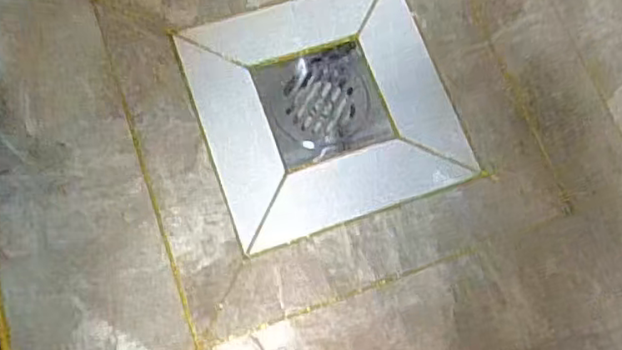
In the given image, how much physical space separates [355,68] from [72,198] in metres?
0.262

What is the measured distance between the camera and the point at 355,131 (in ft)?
1.845

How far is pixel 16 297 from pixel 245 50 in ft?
0.904

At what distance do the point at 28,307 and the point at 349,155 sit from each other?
280 mm

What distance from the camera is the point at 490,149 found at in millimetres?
556

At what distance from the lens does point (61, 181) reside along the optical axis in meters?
0.529

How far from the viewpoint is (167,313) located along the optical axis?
50.3 centimetres

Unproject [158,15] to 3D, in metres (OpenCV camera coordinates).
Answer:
(-0.136, -0.142, 0.578)

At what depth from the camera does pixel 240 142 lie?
0.554 metres

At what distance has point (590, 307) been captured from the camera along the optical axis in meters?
0.519

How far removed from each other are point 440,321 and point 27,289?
32.1cm

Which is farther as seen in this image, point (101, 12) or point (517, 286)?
point (101, 12)

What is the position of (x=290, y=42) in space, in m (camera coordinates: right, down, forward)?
(-0.018, -0.119, 0.583)

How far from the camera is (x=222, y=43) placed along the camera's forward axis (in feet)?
1.891

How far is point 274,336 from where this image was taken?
504 mm

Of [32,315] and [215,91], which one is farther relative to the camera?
[215,91]

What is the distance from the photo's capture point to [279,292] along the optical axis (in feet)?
1.688

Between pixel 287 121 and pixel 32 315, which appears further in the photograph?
pixel 287 121

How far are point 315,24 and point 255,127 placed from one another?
4.41 inches

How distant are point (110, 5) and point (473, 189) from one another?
355mm

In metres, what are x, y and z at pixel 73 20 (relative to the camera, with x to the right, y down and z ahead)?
(-0.209, -0.136, 0.574)
